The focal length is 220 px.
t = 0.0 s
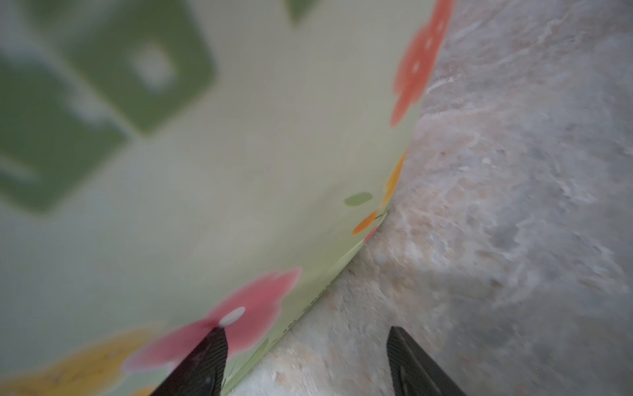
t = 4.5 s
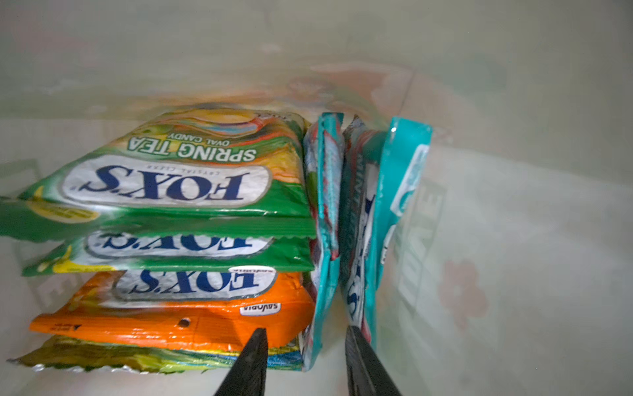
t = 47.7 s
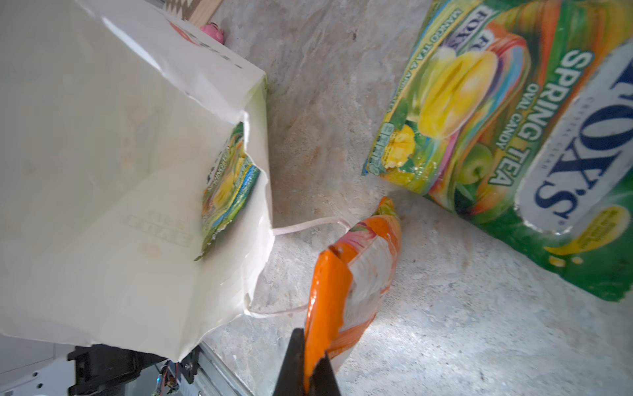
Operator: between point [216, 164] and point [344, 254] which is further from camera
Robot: point [216, 164]
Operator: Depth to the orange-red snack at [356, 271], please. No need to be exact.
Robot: roughly 0.09 m
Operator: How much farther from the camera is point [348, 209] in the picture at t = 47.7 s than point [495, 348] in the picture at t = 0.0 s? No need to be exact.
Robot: 0.11 m
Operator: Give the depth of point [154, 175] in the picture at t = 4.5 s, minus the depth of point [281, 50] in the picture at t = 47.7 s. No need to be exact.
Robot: -0.19 m
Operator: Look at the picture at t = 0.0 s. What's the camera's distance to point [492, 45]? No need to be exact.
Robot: roughly 0.22 m
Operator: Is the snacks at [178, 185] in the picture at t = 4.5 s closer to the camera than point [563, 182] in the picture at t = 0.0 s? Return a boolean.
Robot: true
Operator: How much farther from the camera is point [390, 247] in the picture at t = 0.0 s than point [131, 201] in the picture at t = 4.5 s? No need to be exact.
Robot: 0.08 m
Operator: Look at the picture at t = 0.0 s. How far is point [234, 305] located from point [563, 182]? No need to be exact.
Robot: roughly 0.21 m
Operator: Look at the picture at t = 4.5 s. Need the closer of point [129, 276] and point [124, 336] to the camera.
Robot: point [124, 336]
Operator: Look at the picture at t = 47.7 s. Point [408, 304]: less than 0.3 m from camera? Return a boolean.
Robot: true
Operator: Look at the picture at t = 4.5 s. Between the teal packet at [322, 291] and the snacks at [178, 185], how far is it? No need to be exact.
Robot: roughly 0.08 m
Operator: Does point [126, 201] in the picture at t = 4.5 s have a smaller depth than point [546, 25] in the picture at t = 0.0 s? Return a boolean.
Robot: true
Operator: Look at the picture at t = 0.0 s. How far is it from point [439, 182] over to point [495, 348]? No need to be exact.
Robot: roughly 0.11 m
